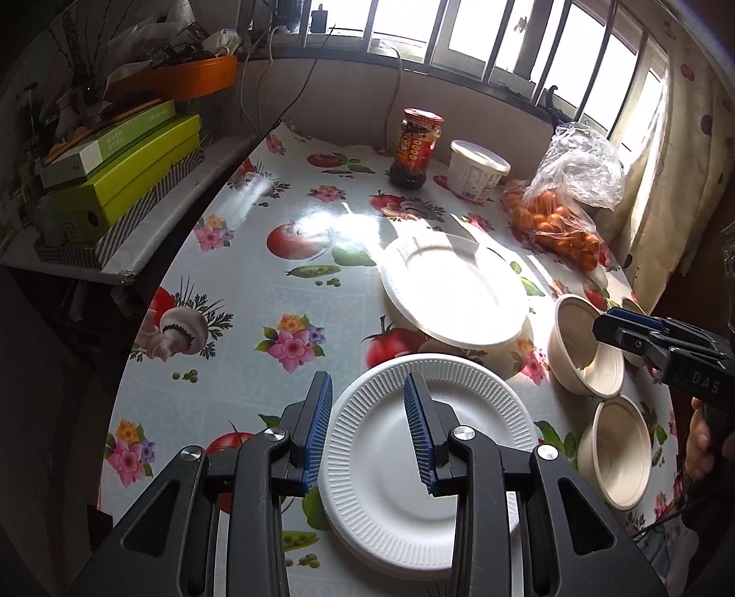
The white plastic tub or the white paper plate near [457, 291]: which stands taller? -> the white plastic tub
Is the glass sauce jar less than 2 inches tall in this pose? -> no
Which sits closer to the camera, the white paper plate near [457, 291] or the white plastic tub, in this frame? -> the white paper plate
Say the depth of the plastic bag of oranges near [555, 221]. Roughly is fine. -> 16 inches
